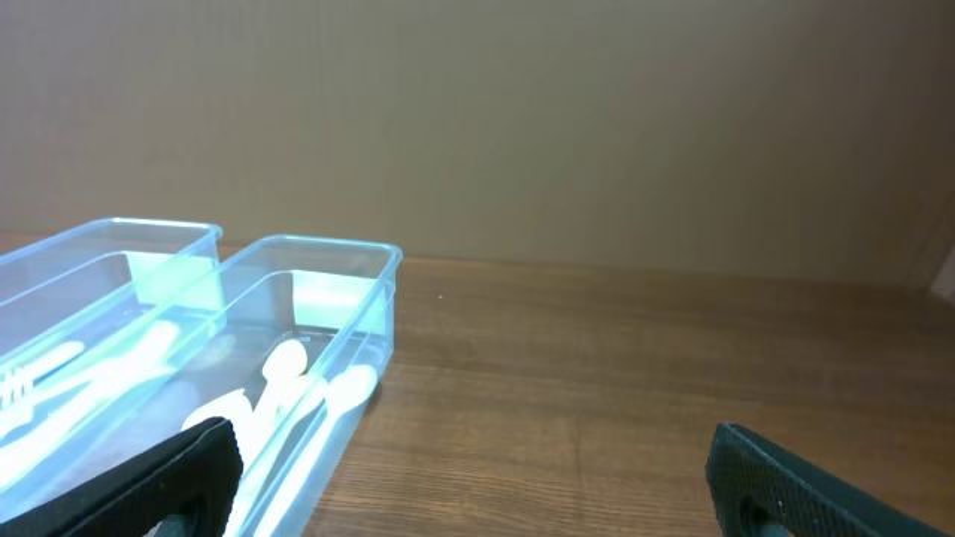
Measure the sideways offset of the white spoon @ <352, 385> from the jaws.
The arm's lateral step to align the jaws with the white spoon @ <352, 385> is 9.6 cm to the left.

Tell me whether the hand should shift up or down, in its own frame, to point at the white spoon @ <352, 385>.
In the gripper's frame, the vertical direction toward the white spoon @ <352, 385> is down.

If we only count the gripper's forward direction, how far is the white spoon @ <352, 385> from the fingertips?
Moving straight along its axis, the tool tip reaches the level of the white spoon @ <352, 385> after 23.5 cm.

